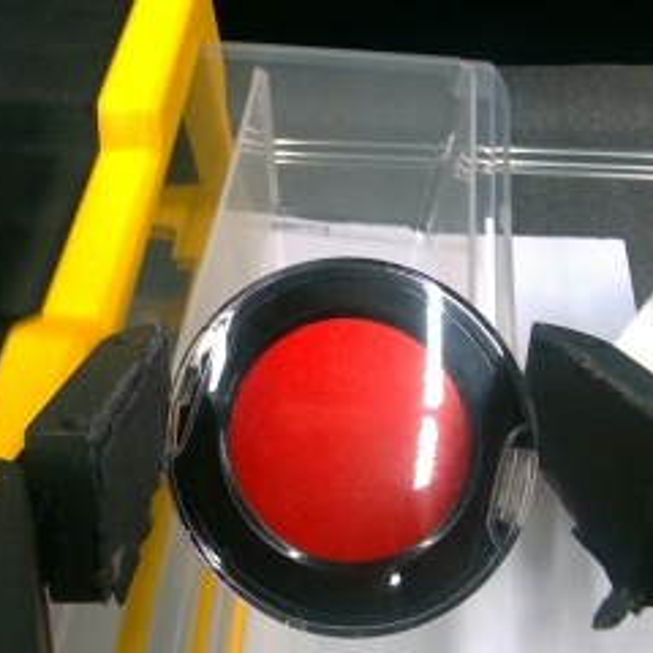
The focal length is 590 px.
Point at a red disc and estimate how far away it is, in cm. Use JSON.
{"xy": [349, 442], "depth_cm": 8.3}
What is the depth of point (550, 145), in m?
1.39
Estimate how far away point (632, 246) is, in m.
1.25
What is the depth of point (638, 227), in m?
1.27
